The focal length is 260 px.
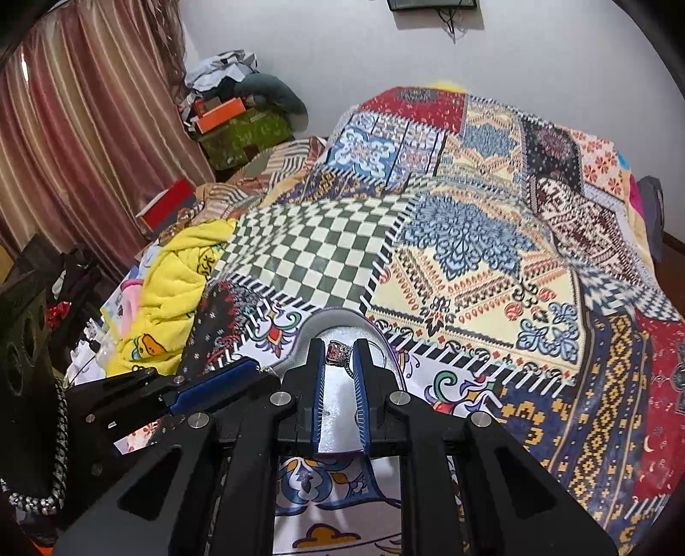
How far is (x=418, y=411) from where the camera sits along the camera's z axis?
0.071 m

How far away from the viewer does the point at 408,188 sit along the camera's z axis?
1.253 feet

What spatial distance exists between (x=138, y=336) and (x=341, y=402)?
16.69 inches

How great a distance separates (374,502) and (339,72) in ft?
5.332

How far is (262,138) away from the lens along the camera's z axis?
53.47 inches

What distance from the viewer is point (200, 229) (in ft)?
1.496

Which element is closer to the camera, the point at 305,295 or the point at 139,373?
the point at 139,373

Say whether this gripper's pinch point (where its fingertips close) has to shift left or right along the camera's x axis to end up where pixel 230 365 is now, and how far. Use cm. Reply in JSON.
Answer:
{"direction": "left", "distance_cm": 5.9}

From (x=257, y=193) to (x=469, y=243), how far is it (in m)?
0.802

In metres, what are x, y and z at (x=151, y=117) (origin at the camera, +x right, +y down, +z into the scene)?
(-1.185, -1.073, 1.147)

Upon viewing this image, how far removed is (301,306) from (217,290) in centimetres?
11.4

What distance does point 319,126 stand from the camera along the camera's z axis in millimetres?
1483

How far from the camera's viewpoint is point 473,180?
384mm

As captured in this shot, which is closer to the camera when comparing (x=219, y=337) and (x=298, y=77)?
(x=219, y=337)

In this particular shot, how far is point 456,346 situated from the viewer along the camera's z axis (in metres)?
0.158

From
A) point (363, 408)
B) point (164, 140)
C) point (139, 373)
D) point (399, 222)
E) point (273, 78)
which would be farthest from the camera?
point (164, 140)

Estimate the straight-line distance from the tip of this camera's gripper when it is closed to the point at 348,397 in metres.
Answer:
0.041

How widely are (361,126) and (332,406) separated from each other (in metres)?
0.532

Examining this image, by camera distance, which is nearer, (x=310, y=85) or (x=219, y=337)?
(x=219, y=337)

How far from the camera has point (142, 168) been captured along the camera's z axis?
126.3cm

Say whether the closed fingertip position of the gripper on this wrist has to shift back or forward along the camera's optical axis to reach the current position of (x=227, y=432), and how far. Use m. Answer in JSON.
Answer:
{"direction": "back", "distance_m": 0.065}

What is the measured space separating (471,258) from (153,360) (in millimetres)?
476

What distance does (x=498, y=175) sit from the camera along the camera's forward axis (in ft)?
1.268

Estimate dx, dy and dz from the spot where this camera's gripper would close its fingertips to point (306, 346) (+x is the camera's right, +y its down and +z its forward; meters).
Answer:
(-0.020, 0.007, 0.047)

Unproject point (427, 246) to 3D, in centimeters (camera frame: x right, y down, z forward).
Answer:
(7.5, -2.9, 20.2)

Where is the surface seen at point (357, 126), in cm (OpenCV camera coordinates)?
(5.0, -33.1, 48.8)

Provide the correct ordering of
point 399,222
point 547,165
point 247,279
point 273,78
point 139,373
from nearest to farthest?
point 139,373
point 399,222
point 247,279
point 547,165
point 273,78
